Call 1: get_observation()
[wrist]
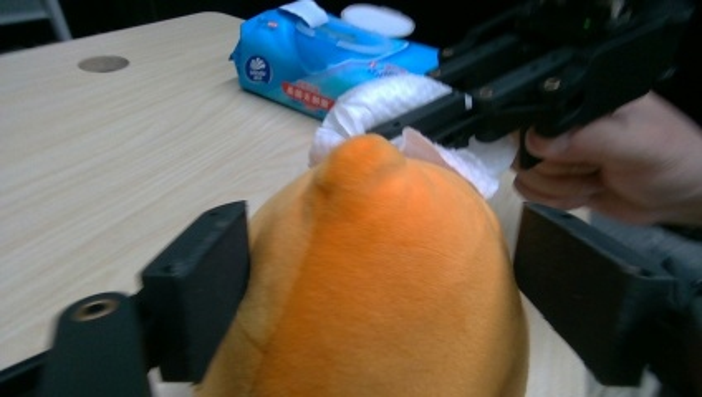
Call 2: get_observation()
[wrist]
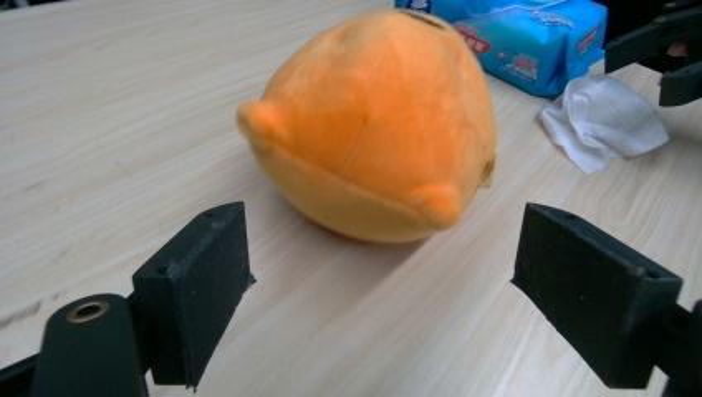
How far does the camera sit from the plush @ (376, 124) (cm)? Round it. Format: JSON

{"result_cm": 15}

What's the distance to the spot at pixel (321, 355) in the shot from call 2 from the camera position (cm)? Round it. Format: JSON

{"result_cm": 17}

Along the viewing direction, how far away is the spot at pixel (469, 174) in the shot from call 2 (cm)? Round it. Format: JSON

{"result_cm": 17}

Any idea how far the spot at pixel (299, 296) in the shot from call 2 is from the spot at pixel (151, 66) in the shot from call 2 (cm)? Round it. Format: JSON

{"result_cm": 26}

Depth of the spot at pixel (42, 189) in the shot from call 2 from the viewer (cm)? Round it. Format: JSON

{"result_cm": 21}

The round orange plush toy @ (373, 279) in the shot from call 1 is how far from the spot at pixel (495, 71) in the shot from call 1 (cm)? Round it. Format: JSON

{"result_cm": 14}

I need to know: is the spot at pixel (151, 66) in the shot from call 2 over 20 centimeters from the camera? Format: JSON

{"result": true}

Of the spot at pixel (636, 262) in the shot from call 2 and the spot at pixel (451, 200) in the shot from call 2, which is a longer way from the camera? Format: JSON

{"result": "spot at pixel (451, 200) in the shot from call 2"}

